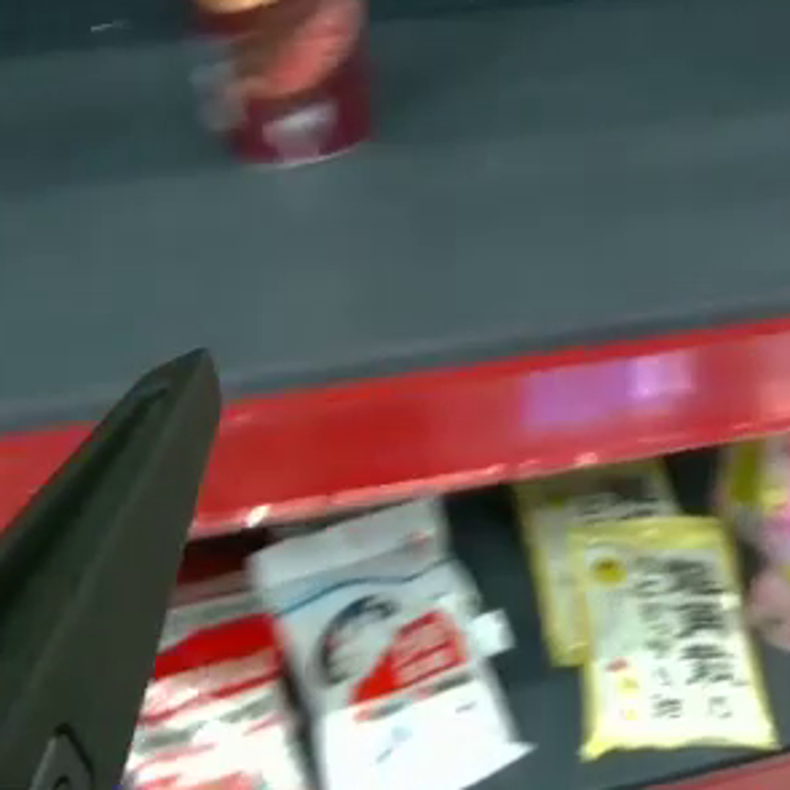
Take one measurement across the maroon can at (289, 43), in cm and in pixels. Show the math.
Actual size ≈ 6.0 cm
Endpoints: (210, 46), (362, 41)
Size in pixels = √((362 − 210)² + (46 − 41)²) = 152 px
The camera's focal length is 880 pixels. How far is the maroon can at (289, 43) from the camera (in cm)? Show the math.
Distance = focal length × actual size ÷ size in pixels = 880 × 6.0 ÷ 152 = 34.7 cm
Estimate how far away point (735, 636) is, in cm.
65.8
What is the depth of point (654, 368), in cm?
28.8
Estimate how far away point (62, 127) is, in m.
0.411
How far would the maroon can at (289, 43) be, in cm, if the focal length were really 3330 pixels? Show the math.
Distance = focal length × actual size ÷ size in pixels = 3330 × 6.0 ÷ 152 = 131.4 cm
